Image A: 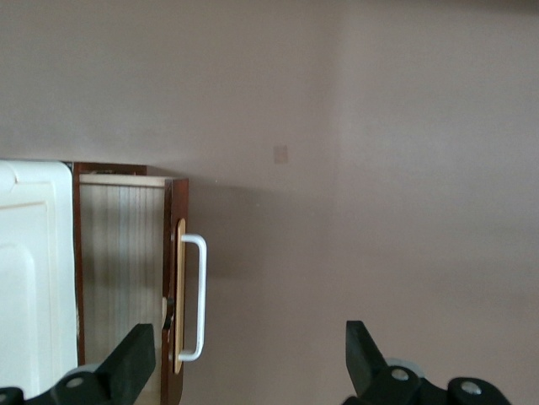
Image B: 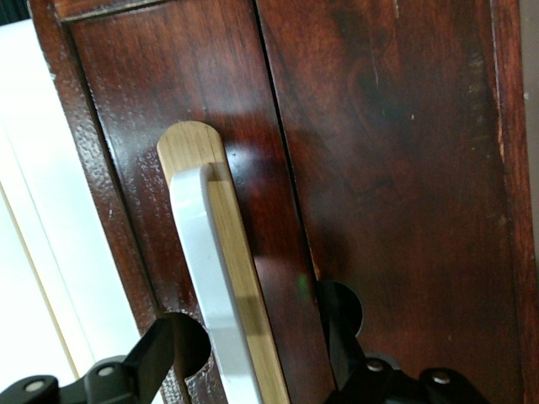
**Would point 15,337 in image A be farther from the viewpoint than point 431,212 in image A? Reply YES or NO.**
NO.

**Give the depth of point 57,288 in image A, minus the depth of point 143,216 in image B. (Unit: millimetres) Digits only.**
179

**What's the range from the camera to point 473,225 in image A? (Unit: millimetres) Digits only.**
567

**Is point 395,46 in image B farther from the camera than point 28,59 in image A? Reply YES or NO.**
NO.

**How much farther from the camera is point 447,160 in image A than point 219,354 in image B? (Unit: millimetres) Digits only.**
413

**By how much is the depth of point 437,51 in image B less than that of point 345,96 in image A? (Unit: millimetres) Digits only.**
395

